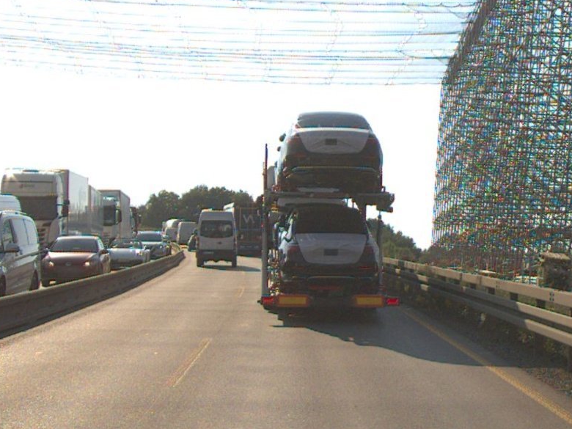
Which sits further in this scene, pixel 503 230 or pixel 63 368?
pixel 503 230

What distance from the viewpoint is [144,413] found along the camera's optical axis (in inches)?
401

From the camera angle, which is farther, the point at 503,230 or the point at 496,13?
the point at 496,13

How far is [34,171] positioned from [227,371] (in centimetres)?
3516

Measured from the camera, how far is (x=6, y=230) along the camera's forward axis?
23.2 meters

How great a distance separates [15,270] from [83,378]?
1103cm

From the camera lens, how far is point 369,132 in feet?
69.0

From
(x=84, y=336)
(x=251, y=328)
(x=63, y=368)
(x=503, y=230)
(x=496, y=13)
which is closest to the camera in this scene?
(x=63, y=368)

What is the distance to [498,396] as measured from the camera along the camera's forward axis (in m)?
11.5

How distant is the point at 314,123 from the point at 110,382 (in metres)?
9.41

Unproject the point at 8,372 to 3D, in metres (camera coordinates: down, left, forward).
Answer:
(1.66, 3.06, 13.22)

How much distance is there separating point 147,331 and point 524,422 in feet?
32.5

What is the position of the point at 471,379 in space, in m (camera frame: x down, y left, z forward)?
(1.74, -2.06, 12.99)

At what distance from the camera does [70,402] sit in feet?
35.6

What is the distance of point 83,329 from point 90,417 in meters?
9.58

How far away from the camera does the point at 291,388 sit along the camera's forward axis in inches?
474

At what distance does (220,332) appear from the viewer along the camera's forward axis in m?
19.0

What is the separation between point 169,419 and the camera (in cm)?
997

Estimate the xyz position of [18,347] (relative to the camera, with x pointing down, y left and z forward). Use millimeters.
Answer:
(1701, 3567, 15997)

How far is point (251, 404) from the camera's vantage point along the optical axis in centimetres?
1084

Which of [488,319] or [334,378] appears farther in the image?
[488,319]

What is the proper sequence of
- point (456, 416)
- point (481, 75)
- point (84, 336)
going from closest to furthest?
1. point (456, 416)
2. point (84, 336)
3. point (481, 75)

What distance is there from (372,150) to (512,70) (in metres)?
38.2
